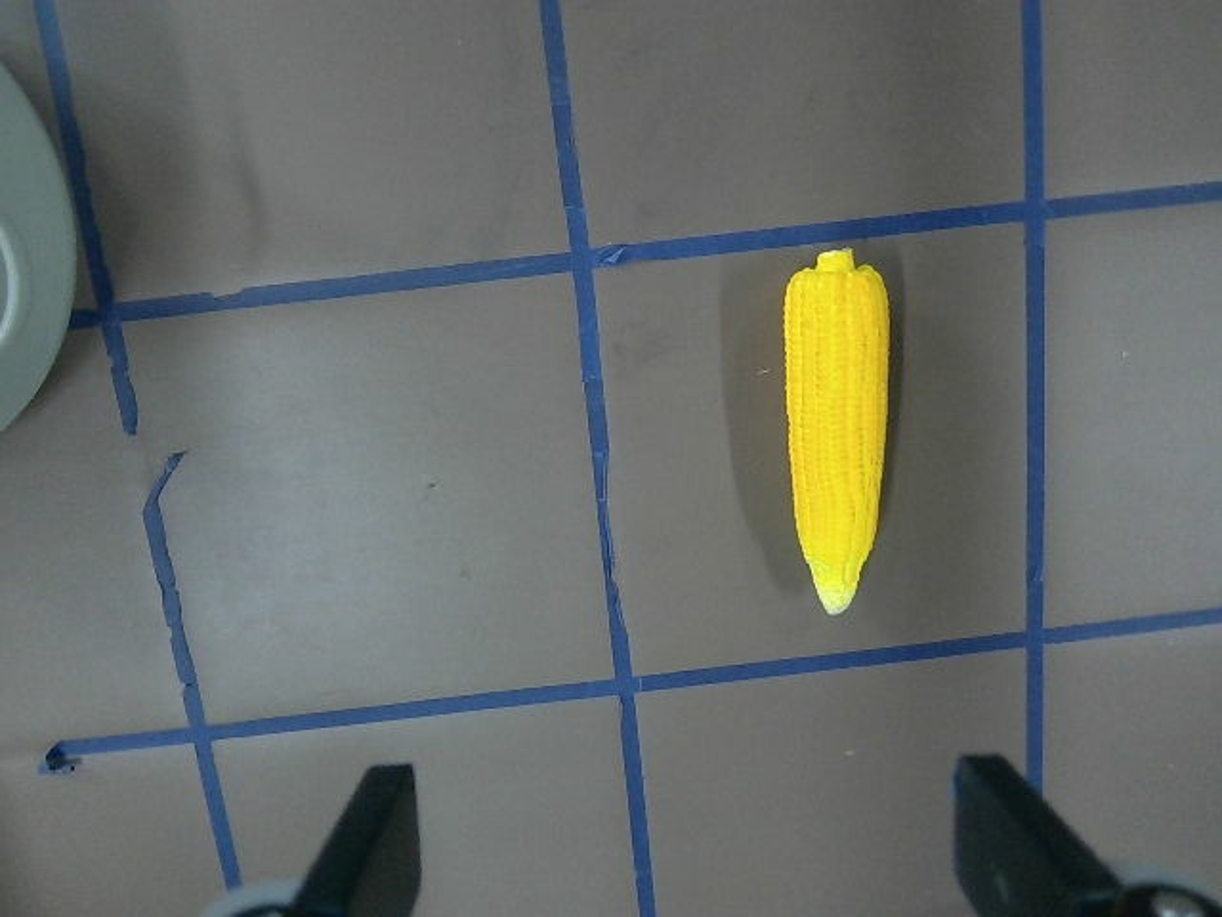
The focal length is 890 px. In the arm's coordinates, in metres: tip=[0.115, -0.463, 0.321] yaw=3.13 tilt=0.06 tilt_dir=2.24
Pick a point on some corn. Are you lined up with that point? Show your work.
Corn: pixel (833, 297)
Where the gripper would land: (619, 479)
Offset right in the picture ≈ 0.102 m
Offset up in the picture ≈ 0.093 m
Picture right, in the arm's axes = (cos(yaw), sin(yaw)) = (cos(3.13), sin(3.13)) = (-1.000, 0.012)
Picture up, in the arm's axes = (-sin(yaw), cos(yaw)) = (-0.012, -1.000)
Move = offset right × picture right + offset up × picture up = 0.102 × (-1.000, 0.012) + 0.093 × (-0.012, -1.000) = (-0.103, -0.092) m
Goal = tip + move = (0.115, -0.463) + (-0.103, -0.092) = (0.012, -0.555) m
Distance to move = √((-0.103)² + (-0.092)²) = 0.138 m
Lined up (within 0.02 m)? 0.138 ≥ 0.02, so no
